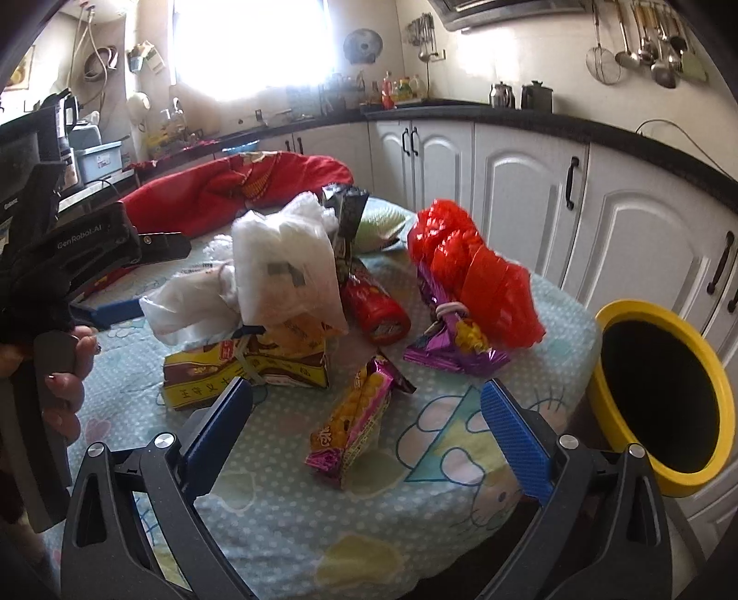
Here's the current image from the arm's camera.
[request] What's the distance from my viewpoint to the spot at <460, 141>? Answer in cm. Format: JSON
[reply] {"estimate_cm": 78.0}
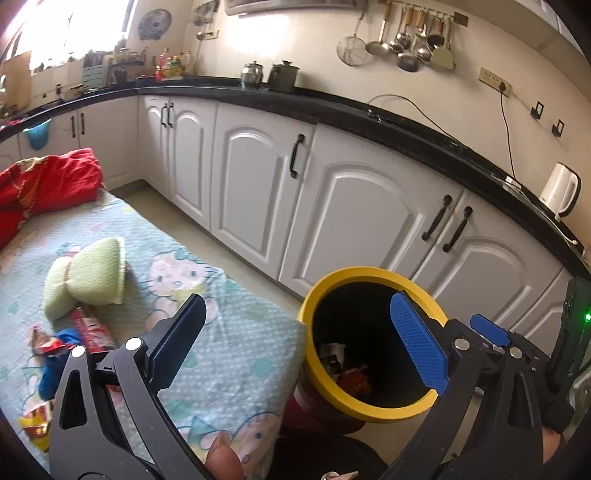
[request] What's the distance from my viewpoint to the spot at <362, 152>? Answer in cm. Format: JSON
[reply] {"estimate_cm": 49.7}
